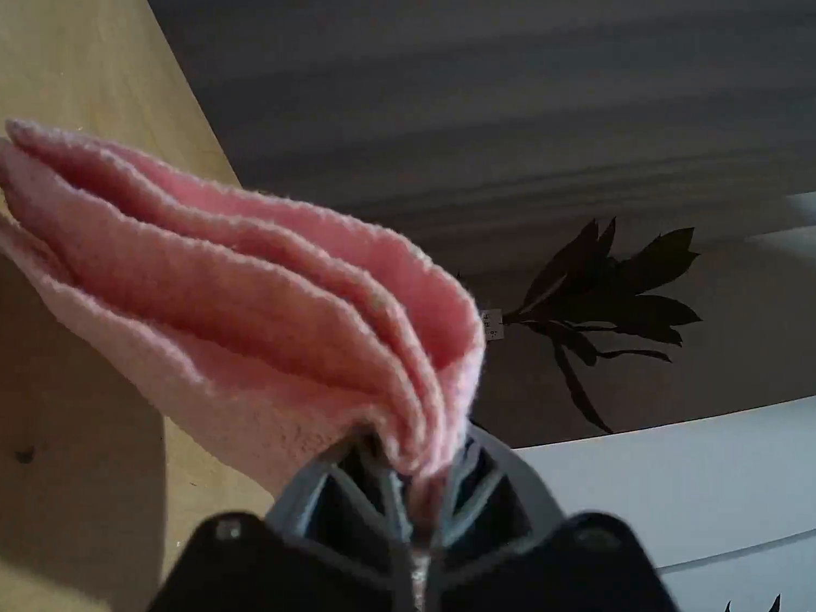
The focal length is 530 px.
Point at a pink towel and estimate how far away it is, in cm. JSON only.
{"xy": [277, 324], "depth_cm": 12.1}
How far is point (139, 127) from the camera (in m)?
0.299
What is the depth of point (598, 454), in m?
0.801
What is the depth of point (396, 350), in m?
0.115
